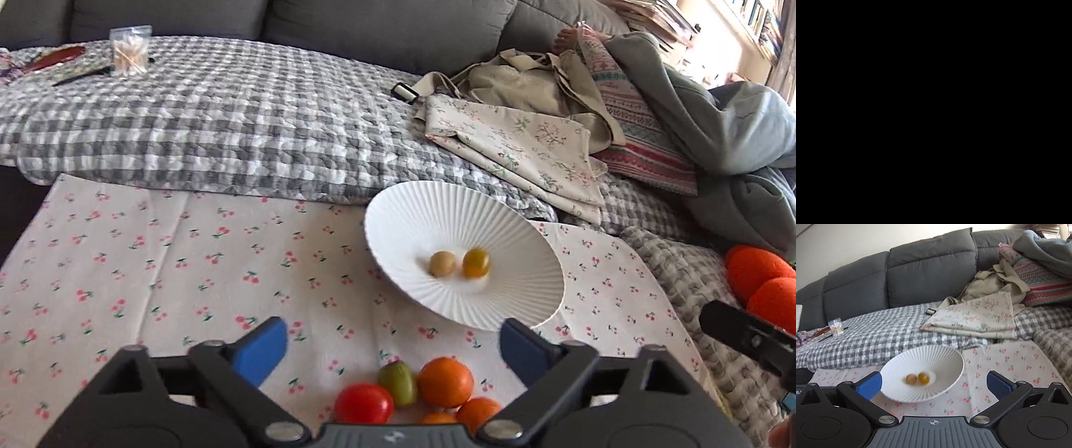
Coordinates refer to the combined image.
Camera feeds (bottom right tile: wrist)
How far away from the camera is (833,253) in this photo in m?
1.120

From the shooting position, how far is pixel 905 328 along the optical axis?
601 millimetres

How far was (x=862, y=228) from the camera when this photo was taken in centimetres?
104.3

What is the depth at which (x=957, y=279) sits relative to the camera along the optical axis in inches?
34.19

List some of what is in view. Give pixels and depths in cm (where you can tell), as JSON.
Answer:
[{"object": "grey blanket", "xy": [1068, 249]}, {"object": "striped patterned cushion", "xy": [1043, 285], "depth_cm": 48.1}]

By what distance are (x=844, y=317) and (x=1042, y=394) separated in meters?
1.209

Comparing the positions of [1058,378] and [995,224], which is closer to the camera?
[1058,378]

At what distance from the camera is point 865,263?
101.4cm

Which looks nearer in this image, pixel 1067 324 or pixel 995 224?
pixel 1067 324

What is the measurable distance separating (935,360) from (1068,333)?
37.3 centimetres

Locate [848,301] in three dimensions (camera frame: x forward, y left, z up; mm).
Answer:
(1020, 607, 243)

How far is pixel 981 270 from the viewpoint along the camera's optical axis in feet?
2.897

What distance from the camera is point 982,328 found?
48.8cm

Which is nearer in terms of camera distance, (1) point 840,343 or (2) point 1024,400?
(2) point 1024,400

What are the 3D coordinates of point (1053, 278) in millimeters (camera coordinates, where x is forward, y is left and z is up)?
(454, -442, 213)

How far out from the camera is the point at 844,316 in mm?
1036

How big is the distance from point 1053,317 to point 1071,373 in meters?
0.280

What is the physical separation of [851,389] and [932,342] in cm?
42.3
